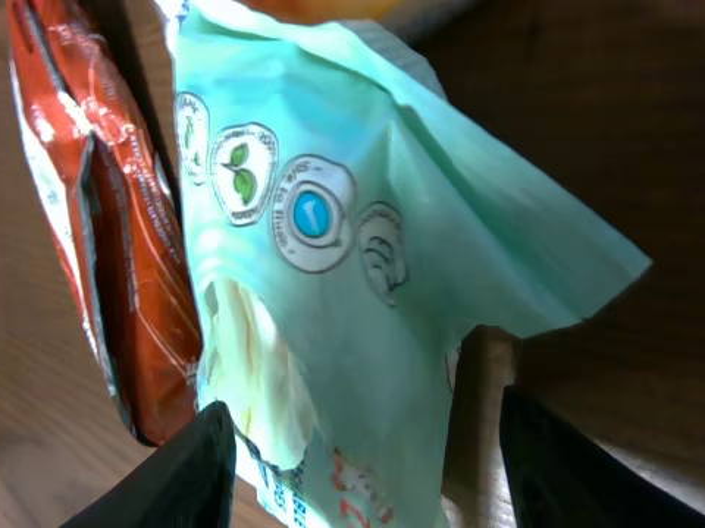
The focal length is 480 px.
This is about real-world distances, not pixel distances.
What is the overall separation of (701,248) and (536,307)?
0.129 feet

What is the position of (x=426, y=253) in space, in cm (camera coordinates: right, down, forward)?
(1.0, -0.1, 6.4)

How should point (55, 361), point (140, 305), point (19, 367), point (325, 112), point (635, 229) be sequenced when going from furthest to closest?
point (19, 367)
point (55, 361)
point (140, 305)
point (635, 229)
point (325, 112)

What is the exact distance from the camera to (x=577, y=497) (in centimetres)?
6.3

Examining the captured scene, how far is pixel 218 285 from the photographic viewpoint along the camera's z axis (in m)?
0.07

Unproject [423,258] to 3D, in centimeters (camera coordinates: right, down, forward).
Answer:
(1.0, -0.1, 6.5)

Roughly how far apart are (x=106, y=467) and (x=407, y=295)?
202 millimetres

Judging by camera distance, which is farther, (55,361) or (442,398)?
(55,361)

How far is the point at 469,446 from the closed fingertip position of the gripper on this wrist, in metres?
0.03

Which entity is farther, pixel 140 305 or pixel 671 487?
pixel 140 305

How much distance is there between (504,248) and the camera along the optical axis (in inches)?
2.40

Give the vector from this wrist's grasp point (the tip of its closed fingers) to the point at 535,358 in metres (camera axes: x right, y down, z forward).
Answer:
(0.037, -0.015, 0.002)

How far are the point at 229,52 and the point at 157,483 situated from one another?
61 millimetres

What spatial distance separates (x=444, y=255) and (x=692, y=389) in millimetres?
56

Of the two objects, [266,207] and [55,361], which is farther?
[55,361]

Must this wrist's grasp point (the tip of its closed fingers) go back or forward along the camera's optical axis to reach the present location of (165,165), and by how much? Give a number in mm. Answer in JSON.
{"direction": "forward", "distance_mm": 55}

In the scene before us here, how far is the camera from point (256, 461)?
0.293 feet

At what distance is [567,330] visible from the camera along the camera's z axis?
0.09 metres

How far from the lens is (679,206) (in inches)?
3.08

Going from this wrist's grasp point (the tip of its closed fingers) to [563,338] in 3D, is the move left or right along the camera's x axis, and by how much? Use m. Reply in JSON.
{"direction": "right", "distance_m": 0.041}

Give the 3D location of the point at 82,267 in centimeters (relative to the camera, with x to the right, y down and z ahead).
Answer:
(-8.1, 0.1, 14.3)

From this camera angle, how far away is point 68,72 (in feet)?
0.46

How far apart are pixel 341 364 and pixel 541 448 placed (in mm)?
35

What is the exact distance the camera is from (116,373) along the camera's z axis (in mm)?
140

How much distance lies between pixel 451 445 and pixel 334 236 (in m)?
0.07

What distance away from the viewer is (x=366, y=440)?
72 millimetres

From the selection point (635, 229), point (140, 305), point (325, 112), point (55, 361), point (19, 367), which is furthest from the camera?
point (19, 367)
